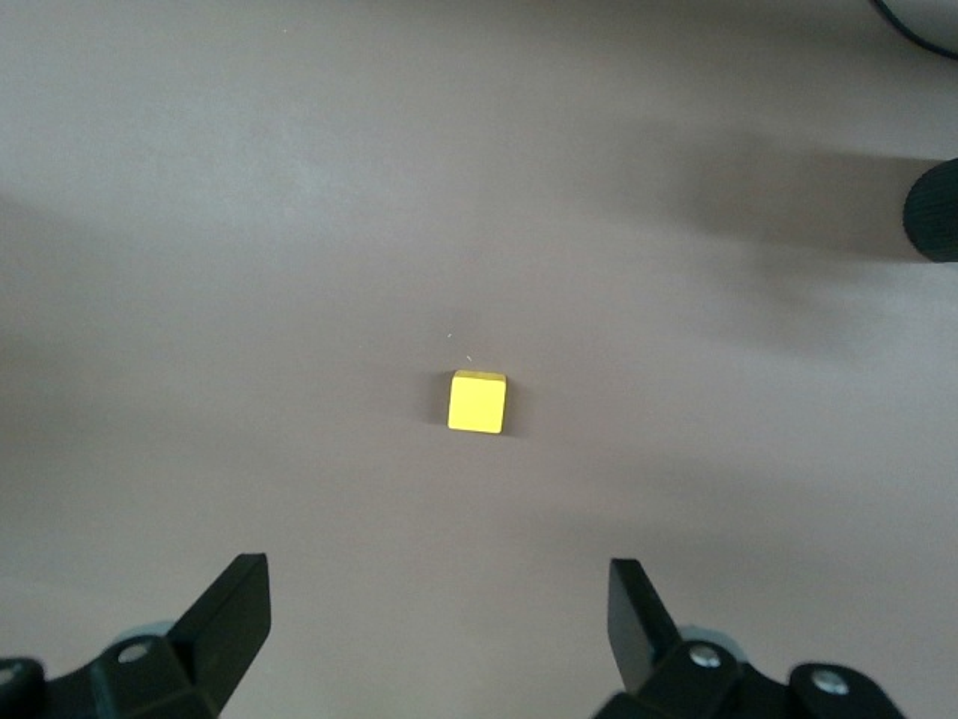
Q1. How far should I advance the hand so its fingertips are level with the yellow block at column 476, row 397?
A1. ~37 centimeters

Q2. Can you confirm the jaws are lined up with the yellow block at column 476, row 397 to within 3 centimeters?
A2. yes

